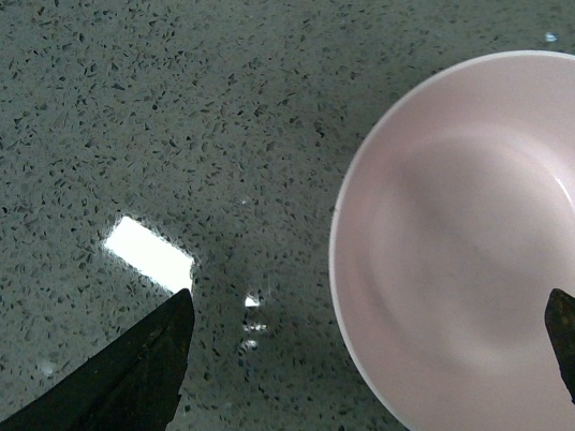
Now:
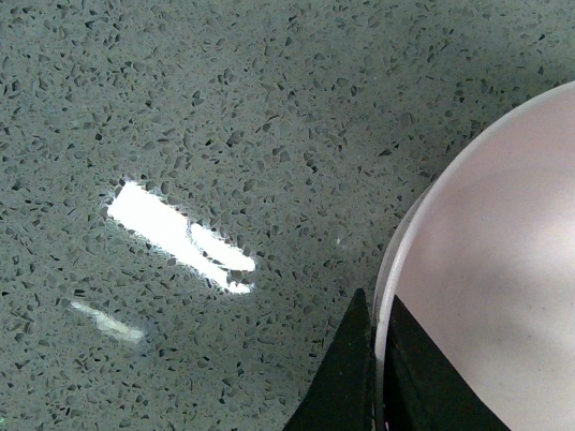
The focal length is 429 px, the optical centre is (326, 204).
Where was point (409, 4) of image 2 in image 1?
[394, 12]
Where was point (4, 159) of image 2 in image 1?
[80, 123]
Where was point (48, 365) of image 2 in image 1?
[105, 288]
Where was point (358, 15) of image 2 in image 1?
[355, 19]
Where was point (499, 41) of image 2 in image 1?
[463, 39]
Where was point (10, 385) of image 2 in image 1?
[73, 304]
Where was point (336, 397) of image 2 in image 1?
on the gripper
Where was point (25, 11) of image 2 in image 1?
[103, 13]
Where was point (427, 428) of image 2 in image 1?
on the gripper
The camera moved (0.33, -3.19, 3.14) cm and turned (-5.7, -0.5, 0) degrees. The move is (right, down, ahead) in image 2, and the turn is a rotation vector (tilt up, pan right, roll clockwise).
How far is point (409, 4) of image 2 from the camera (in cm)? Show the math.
Same point in image 1: (394, 12)
Lens distortion: small
With the camera's turn undone = (394, 12) rotated by (5.7, 0.5, 0) degrees = (401, -42)
Disparity in y = -42 - 4 = -46 px
Pixels from centre = -42 - 204 = -246 px
Depth = (focal length * move down - pixels from centre * move ahead) / disparity = (429 * (-3.19) - (-246) * 3.14) / (-46) = (-1368.51 - (-772.44)) / (-46) = -596.07 / (-46) = 13.0 cm
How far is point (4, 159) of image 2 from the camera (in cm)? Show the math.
Same point in image 1: (80, 123)
Lens distortion: small
With the camera's turn undone = (80, 123) rotated by (5.7, 0.5, 0) degrees = (79, 78)
Disparity in y = 78 - 159 = -81 px
Pixels from centre = 78 - 204 = -126 px
Depth = (focal length * move down - pixels from centre * move ahead) / disparity = (429 * (-3.19) - (-126) * 3.14) / (-81) = (-1368.51 - (-395.64)) / (-81) = -972.87 / (-81) = 12.0 cm
